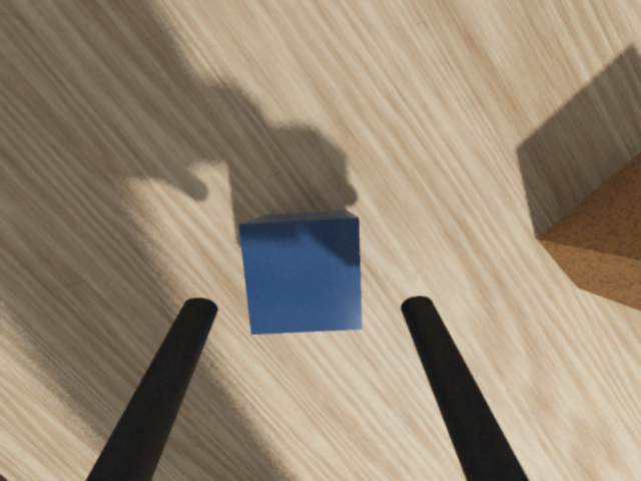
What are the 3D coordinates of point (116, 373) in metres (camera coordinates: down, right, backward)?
(0.099, -0.153, -0.191)

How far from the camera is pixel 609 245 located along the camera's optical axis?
130 mm

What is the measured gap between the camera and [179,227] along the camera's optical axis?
0.562 feet

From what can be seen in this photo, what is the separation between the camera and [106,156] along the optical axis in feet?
0.54

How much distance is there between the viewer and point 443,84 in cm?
15.5

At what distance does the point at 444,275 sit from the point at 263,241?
0.13 metres

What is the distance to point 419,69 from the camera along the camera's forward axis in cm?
15.3

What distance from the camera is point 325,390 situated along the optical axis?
0.630 feet

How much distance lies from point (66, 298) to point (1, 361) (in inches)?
3.01

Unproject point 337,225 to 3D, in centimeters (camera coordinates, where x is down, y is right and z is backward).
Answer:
(-0.7, 0.7, -11.5)

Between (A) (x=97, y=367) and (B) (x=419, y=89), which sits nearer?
(B) (x=419, y=89)

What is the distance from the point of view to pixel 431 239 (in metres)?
0.17

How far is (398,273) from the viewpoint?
0.576 ft

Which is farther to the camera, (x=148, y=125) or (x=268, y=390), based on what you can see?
(x=268, y=390)

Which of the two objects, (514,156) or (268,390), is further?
(268,390)

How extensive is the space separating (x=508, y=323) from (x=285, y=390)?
16.9cm

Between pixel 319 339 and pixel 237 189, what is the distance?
119 mm
